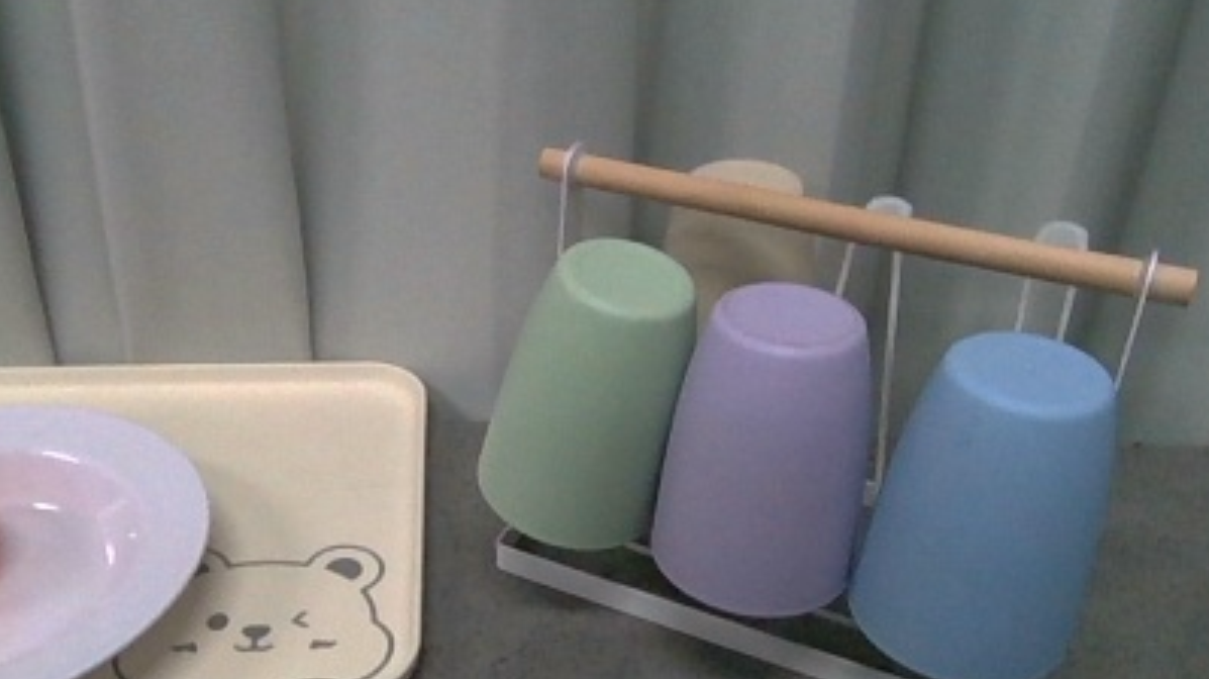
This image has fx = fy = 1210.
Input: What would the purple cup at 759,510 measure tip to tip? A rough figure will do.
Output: 12 cm
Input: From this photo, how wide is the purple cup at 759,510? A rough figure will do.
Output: 7 cm
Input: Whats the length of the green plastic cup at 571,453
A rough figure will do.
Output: 12 cm
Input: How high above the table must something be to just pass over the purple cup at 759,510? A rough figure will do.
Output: 16 cm
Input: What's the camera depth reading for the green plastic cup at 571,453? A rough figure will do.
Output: 46 cm
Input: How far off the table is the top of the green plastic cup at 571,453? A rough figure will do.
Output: 16 cm
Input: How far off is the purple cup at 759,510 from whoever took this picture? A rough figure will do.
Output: 43 cm
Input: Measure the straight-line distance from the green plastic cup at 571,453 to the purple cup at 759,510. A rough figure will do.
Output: 8 cm
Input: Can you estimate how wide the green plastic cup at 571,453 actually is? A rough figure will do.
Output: 7 cm
